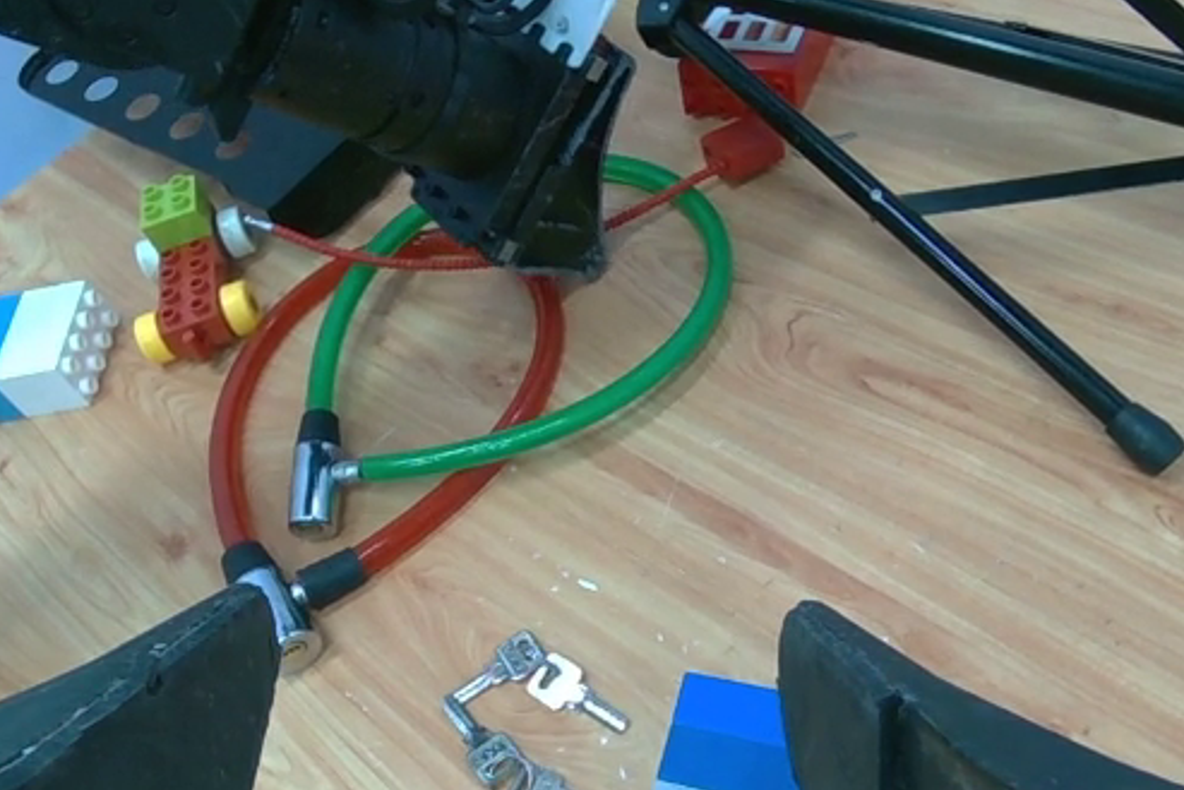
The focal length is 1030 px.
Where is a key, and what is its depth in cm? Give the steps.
Position in the image: (563, 690)
Edges: (542, 673), (626, 729)
Size in pixels = sqrt((626 - 542)**2 + (729 - 673)**2) = 101 px
True size ~ 3.9 cm
Depth = focal length * true size / size in pixels = 1030 * 3.9 / 101 = 39.8 cm
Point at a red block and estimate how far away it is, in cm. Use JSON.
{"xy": [796, 58], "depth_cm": 53.2}
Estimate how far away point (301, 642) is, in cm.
41.1
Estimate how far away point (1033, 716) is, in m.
0.348
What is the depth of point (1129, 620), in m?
0.359
